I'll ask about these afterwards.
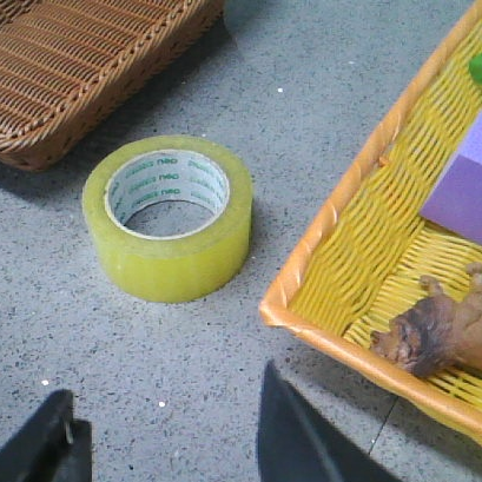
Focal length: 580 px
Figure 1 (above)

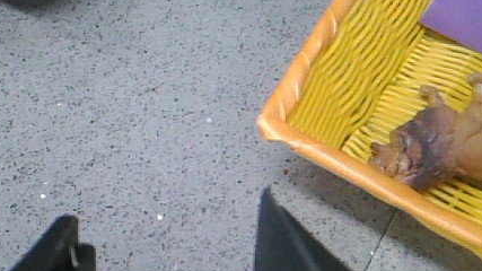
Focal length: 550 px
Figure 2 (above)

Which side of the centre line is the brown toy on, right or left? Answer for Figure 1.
right
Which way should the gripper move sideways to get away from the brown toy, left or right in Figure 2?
left
